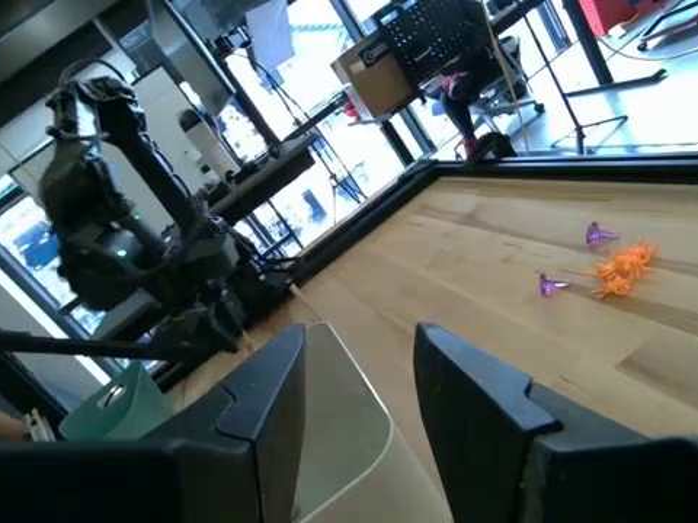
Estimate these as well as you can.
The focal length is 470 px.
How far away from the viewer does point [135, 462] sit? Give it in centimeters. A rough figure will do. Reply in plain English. From the lens, point [135, 462] is about 3 centimeters away.
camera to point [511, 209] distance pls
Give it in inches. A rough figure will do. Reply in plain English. From where the picture was taken, point [511, 209] is about 22 inches away.
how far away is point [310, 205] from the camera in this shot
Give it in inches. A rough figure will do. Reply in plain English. Seen from the camera, point [310, 205] lies at a depth of 133 inches.
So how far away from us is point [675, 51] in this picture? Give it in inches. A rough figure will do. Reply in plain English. In camera coordinates, point [675, 51] has a depth of 115 inches.
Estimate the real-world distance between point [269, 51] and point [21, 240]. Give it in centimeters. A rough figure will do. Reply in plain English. The 3D distance between point [269, 51] and point [21, 240] comes to 230 centimeters.
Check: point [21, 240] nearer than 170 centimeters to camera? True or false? False.
